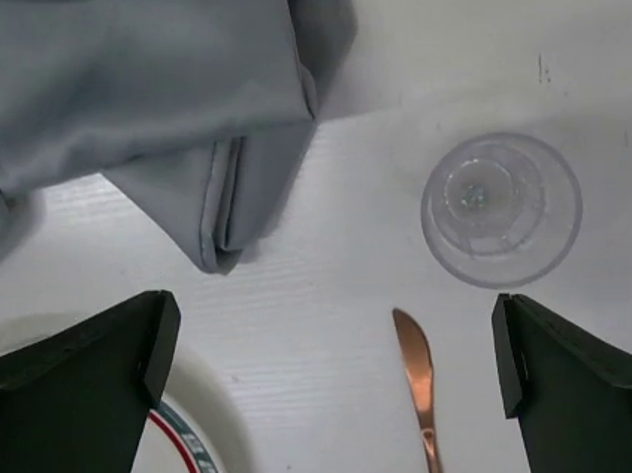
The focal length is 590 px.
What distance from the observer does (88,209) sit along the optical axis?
0.33 metres

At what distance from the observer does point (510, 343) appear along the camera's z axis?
0.14 metres

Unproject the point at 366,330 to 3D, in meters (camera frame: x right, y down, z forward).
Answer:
(0.028, 0.052, 0.321)

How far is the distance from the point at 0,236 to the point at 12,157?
4.4cm

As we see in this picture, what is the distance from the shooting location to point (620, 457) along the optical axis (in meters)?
0.08

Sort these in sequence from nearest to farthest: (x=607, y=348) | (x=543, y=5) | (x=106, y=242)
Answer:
(x=607, y=348) < (x=543, y=5) < (x=106, y=242)

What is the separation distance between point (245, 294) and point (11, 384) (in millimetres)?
236

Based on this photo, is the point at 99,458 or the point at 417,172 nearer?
the point at 99,458

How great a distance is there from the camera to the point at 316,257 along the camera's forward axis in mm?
317

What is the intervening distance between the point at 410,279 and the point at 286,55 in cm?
13.6

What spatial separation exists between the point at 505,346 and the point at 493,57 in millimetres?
185

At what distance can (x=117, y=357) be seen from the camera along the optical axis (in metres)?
0.12

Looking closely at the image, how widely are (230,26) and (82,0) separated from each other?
8.1 centimetres

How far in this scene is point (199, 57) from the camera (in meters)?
0.26

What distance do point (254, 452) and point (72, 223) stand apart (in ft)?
0.55

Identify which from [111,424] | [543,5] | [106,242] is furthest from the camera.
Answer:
[106,242]

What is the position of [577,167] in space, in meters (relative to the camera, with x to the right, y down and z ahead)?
(0.133, -0.035, 0.290)

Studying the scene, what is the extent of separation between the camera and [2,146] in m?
0.31

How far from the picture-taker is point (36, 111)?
30.0 centimetres

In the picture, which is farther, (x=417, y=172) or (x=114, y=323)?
(x=417, y=172)

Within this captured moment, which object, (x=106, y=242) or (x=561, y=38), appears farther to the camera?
(x=106, y=242)

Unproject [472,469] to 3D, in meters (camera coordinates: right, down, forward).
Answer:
(0.090, 0.133, 0.330)

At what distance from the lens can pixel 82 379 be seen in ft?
0.36
